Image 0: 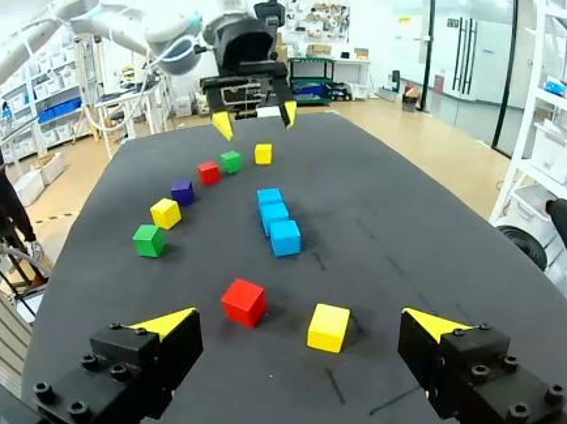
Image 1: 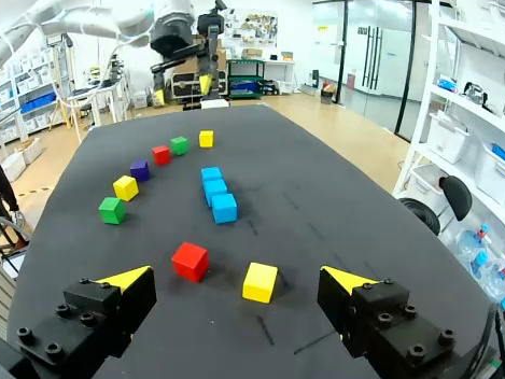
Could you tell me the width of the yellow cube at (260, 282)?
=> About 0.031m
